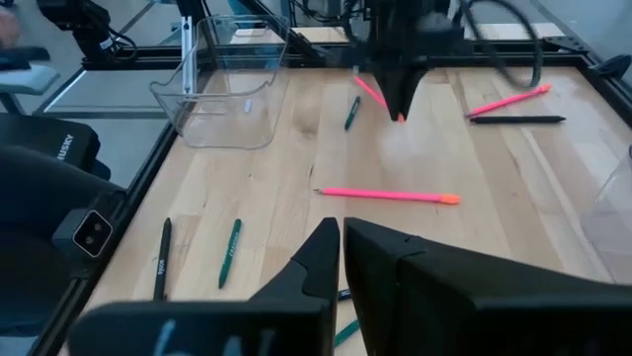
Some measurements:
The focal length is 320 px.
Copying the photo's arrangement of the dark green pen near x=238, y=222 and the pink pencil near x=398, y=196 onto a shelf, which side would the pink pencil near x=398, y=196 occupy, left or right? right
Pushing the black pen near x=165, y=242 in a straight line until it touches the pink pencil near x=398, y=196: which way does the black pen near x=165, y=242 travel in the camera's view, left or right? right
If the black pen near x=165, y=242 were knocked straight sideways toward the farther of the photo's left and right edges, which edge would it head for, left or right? right
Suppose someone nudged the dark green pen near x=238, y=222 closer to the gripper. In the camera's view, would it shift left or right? right
